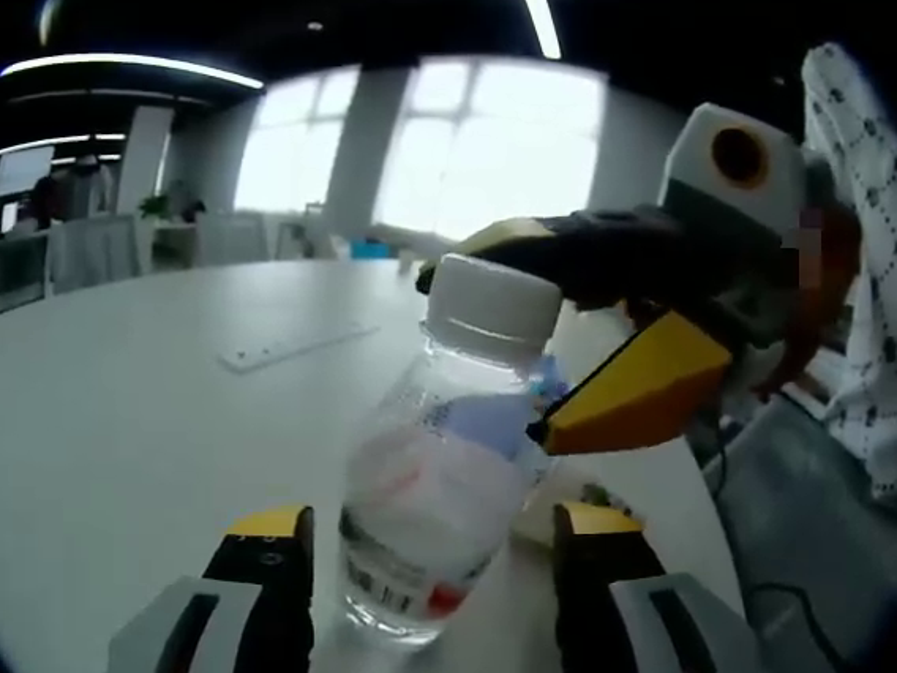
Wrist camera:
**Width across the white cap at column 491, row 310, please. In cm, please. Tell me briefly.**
About 1.9 cm across.

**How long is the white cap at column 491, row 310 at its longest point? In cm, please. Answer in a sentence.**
It's 3.0 cm long.

